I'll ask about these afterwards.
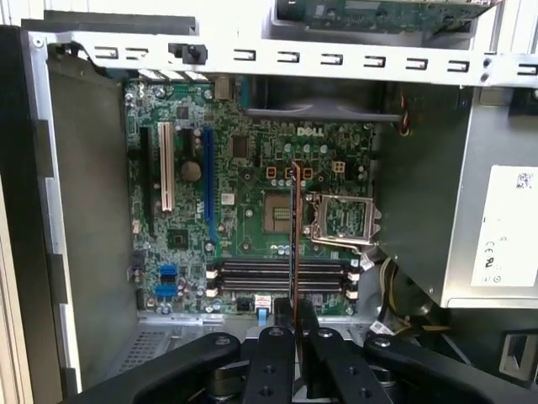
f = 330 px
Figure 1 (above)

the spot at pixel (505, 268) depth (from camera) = 21.4 centimetres
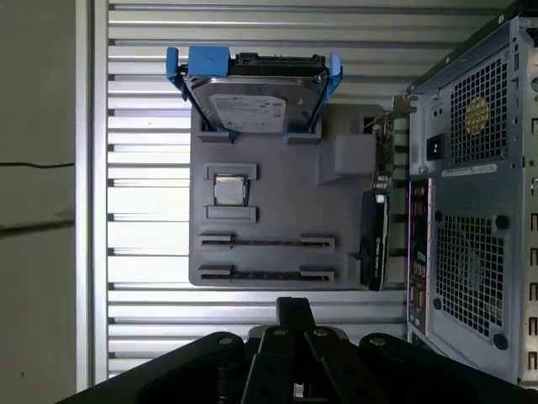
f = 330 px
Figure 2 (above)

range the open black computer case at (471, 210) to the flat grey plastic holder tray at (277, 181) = 19.0 centimetres
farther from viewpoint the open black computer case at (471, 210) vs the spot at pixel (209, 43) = The spot at pixel (209, 43)
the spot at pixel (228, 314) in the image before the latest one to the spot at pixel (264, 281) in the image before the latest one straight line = 6.7 centimetres
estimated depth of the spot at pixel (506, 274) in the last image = 22.3 centimetres
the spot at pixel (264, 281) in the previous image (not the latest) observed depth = 36.0 centimetres
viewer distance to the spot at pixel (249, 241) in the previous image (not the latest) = 35.5 centimetres
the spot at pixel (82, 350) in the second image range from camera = 37.9 centimetres
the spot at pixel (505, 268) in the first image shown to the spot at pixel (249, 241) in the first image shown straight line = 22.5 centimetres
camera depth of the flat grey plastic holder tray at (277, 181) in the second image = 37.2 centimetres
